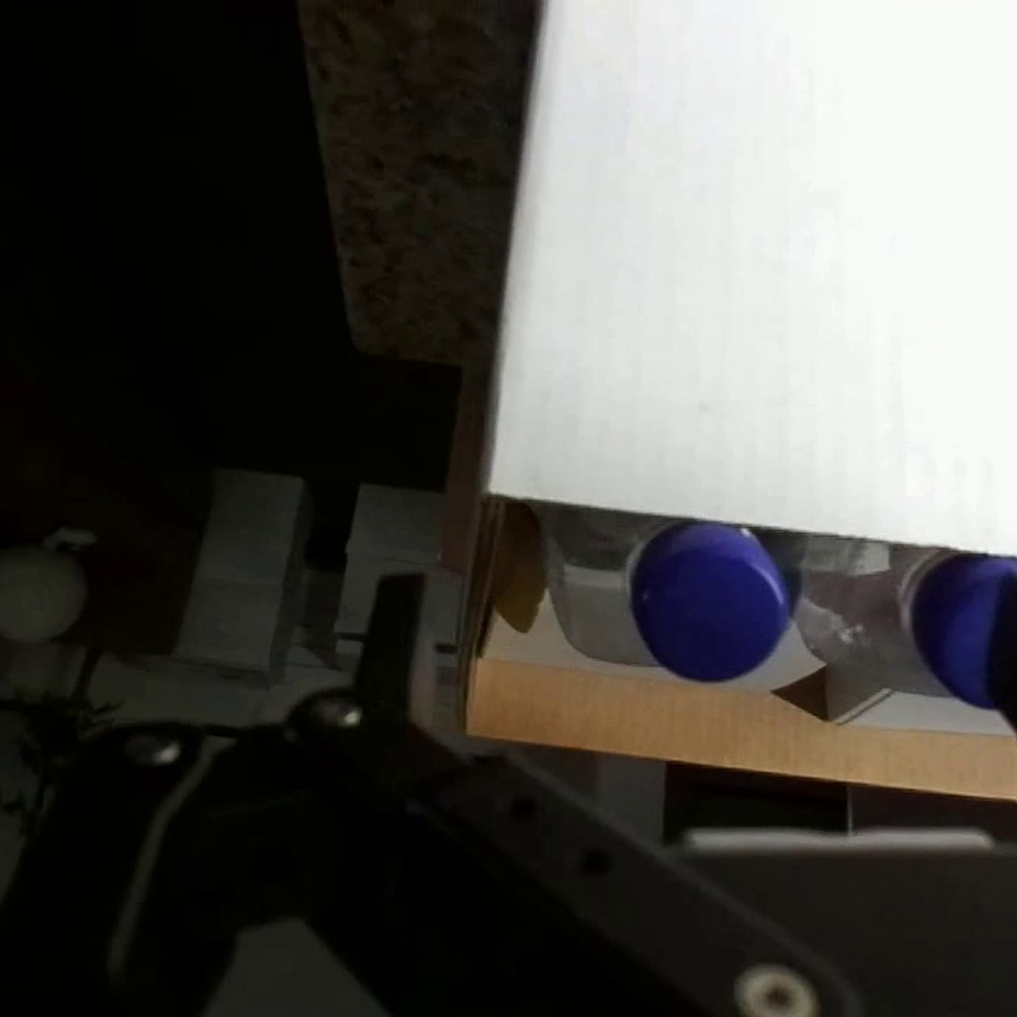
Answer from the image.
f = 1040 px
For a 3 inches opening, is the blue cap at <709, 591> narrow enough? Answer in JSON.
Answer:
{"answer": true}
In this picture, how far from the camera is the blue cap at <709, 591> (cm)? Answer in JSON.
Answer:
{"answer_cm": 20.6}
